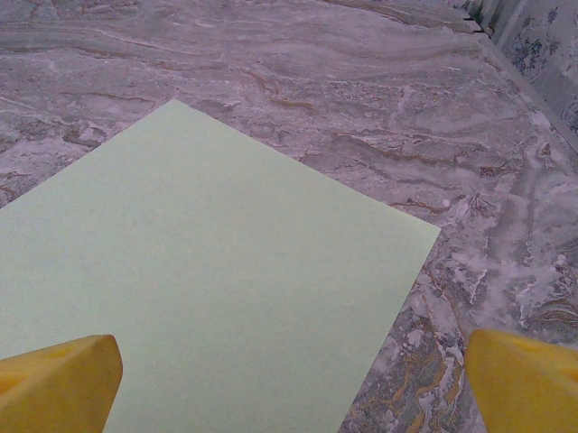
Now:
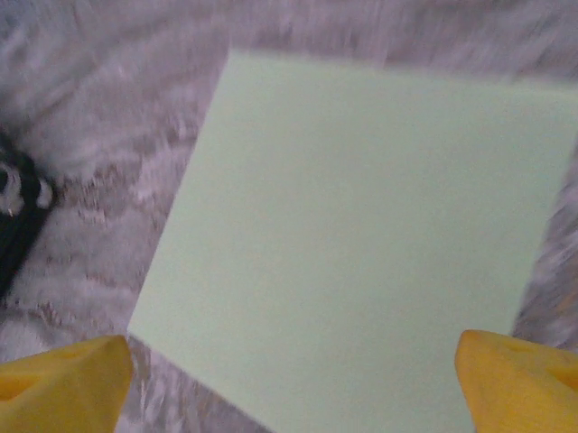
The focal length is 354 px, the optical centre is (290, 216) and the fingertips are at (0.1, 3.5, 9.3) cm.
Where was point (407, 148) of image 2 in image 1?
[298, 222]
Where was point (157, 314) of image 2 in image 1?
out of view
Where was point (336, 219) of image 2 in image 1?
[212, 257]
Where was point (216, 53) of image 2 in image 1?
[158, 96]
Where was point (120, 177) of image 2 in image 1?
out of view
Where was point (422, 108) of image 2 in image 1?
[319, 197]
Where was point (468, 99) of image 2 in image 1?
[356, 204]
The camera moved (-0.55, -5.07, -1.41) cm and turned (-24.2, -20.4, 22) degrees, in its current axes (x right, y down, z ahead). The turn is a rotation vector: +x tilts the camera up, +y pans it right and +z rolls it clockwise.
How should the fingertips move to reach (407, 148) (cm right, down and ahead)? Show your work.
Same point in image 1: (298, 222)
Lens distortion: small
Corrected for the turn = (298, 222) rotated by (24.2, 20.4, -22) degrees = (406, 29)
Parallax in y = 29 - 148 = -119 px
Pixels from centre = 29 - 216 = -187 px
Depth = (focal length * move down - pixels from centre * move ahead) / parallax = (354 * (-5.07) - (-187) * (-1.41)) / (-119) = (-1794.78 - 263.67) / (-119) = -2058.45 / (-119) = 17.3 cm
Right of the camera = (x - centre x) * depth / focal length = (407 - 290) * 17.3 / 354 = 5.7 cm
Down from the camera = (y - centre y) * depth / focal length = (148 - 216) * 17.3 / 354 = -3.3 cm
From the fingertips = (right, down, depth) - fingertips = (5.7, -3.3, 17.3) - (0.1, 3.5, 9.3) = (5.6, -6.8, 8.0) cm
Is that point where the fingertips would close? no
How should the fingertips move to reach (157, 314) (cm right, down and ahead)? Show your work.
Same point in image 1: out of view, so can't triangulate
Depth by eye ~ 22.1 cm
Right of the camera = (x - centre x) * depth / focal length = (157 - 290) * 22.1 / 354 = -8.3 cm
Down from the camera = (y - centre y) * depth / focal length = (314 - 216) * 22.1 / 354 = 6.1 cm
From the fingertips = (right, down, depth) - fingertips = (-8.3, 6.1, 22.1) - (0.1, 3.5, 9.3) = (-8.4, 2.6, 12.8) cm
Is that point where the fingertips would close? no
